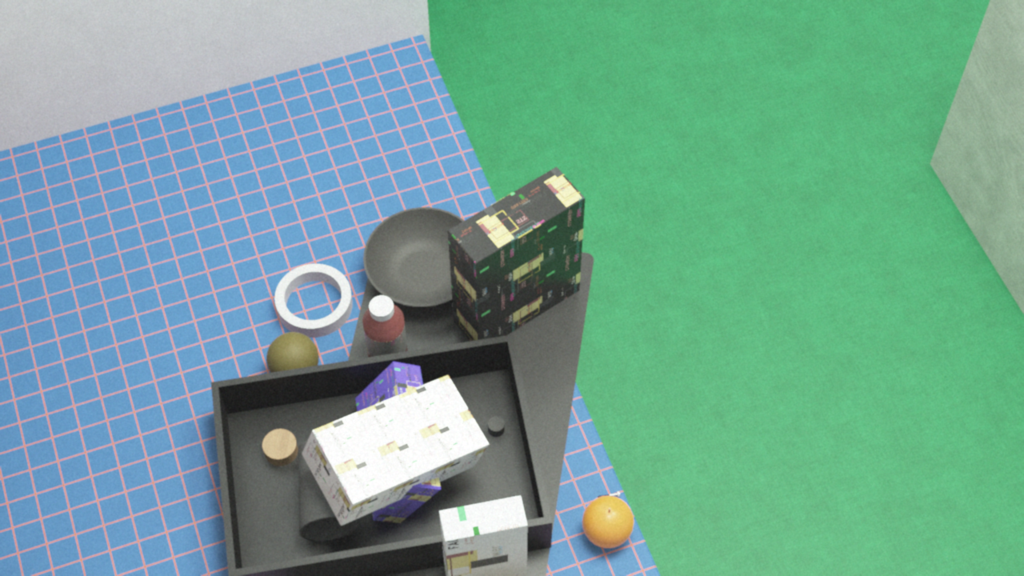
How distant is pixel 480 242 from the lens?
6.304ft

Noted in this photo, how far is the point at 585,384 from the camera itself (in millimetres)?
3093

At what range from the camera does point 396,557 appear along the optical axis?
1.883 m

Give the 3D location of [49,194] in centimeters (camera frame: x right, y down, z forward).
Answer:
(-64.3, -13.1, 222.6)

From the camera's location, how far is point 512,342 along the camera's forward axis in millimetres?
2010

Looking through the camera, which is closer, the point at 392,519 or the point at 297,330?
the point at 392,519

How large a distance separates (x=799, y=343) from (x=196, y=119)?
4.488 feet

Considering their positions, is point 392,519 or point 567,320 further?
point 567,320

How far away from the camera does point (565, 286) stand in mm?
2100

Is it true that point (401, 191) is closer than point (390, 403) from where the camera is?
No

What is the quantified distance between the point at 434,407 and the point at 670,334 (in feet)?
4.318

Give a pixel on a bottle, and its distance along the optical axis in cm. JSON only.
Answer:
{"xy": [384, 328], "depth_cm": 200.3}

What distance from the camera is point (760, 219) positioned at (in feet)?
10.814

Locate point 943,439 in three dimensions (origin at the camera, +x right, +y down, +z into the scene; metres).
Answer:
(0.817, 0.287, 3.028)

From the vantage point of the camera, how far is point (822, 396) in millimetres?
3078

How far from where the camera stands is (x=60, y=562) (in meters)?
1.936

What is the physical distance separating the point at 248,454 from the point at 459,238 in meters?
0.388

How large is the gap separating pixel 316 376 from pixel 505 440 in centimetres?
25.0

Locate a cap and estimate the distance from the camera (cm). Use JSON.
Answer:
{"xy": [496, 426], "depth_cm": 200.9}
